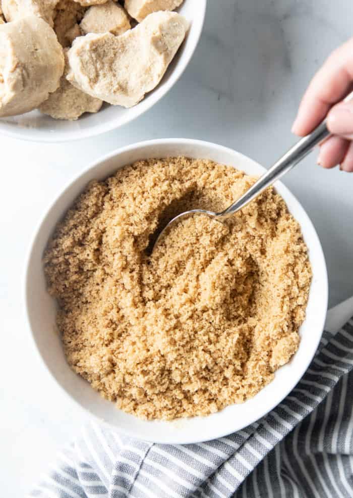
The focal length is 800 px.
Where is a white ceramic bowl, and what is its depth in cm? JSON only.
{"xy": [83, 389], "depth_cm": 41.2}
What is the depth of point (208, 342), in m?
0.403
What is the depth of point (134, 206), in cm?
40.3
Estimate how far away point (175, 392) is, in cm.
40.7
